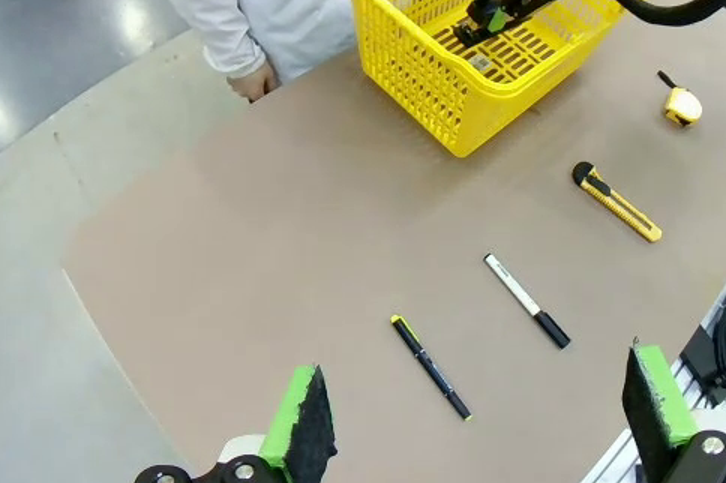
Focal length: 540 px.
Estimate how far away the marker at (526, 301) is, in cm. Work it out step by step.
Actual span ≈ 13.7 cm
Edge pixels: (486, 255), (566, 345)
Span in pixels = sqrt((566 - 486)^2 + (345 - 255)^2) = 120 px
Distance from the camera = focal length * actual span / span in pixels = 540 * 13.7 / 120 = 61.6 cm
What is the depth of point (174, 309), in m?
0.530
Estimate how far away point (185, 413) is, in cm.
48.4
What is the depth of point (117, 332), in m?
0.506
